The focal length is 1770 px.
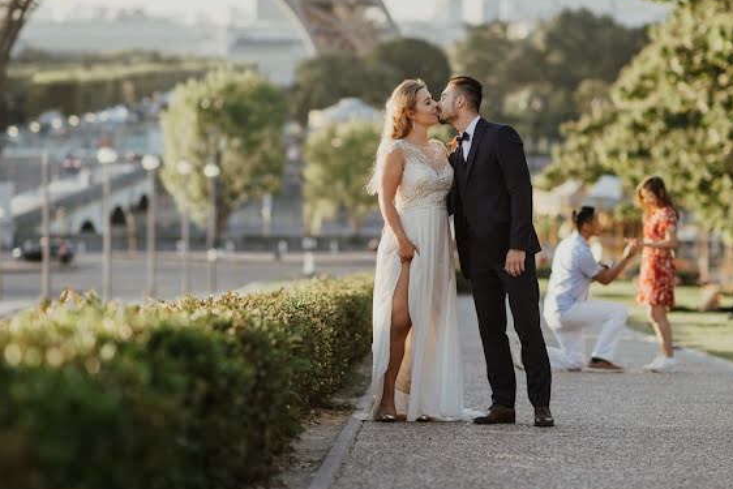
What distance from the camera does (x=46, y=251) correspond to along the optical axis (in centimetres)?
3534

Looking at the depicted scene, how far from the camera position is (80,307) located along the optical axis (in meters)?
7.16

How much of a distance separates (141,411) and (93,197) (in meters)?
70.3

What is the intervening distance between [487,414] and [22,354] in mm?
5287

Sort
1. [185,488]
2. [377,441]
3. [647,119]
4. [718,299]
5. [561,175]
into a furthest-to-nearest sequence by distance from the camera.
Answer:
[561,175] → [647,119] → [718,299] → [377,441] → [185,488]

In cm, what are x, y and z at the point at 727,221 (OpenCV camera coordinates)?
(974, -63, 4771)

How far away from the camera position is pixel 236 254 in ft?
212

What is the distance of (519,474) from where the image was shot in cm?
781

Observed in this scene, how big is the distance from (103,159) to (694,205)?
50.6 feet

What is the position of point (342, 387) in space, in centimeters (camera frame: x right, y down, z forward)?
(-17, 102, 1258)

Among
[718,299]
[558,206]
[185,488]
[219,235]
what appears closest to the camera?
[185,488]

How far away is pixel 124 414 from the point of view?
436cm

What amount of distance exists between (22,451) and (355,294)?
10679 mm

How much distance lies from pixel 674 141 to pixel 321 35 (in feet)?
114

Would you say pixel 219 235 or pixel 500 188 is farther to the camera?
pixel 219 235

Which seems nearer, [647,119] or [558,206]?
[647,119]

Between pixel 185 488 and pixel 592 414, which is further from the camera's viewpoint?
pixel 592 414

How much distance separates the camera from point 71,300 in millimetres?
8485

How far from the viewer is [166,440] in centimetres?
477

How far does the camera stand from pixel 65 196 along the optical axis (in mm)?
71065

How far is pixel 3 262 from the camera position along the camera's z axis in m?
57.2

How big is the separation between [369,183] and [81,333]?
510cm

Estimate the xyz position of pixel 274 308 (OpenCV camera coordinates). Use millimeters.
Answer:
(-490, 341, 9471)
